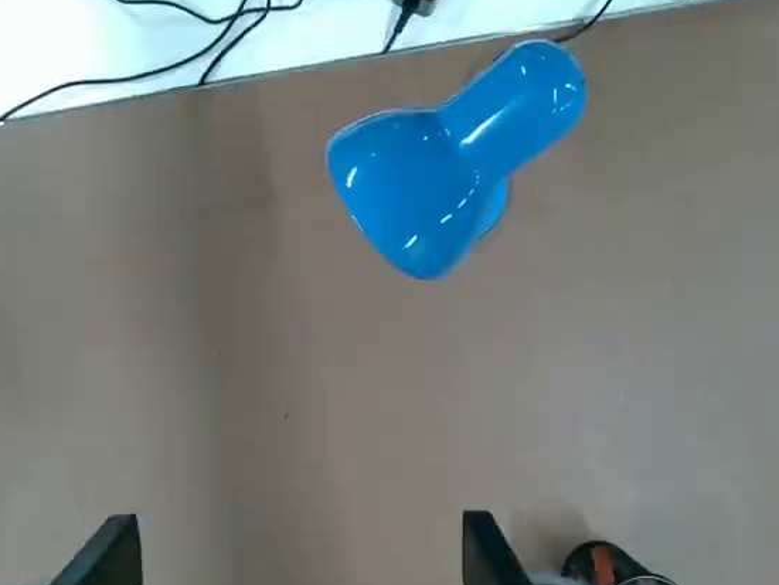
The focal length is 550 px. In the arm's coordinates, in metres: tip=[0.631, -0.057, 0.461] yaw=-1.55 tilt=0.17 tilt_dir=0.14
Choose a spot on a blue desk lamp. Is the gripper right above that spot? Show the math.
Blue desk lamp: pixel (455, 152)
Where the gripper would land: (338, 396)
Gap right in the image ≈ 0.070 m
Gap up in the image ≈ 0.153 m
Image right, in the arm's axes = (cos(yaw), sin(yaw)) = (cos(-1.55), sin(-1.55)) = (0.021, -1.000)
Image up, in the arm's axes = (-sin(yaw), cos(yaw)) = (1.000, 0.021)
Move = gap right × image right + gap up × image up = 0.070 × (0.021, -1.000) + 0.153 × (1.000, 0.021) = (0.154, -0.067) m
Target = tip + move = (0.631, -0.057) + (0.154, -0.067) = (0.785, -0.124) m
Distance to move = √(0.154² + (-0.067)²) = 0.168 m
Lined up (within 0.02 m)? 0.168 ≥ 0.02, so no
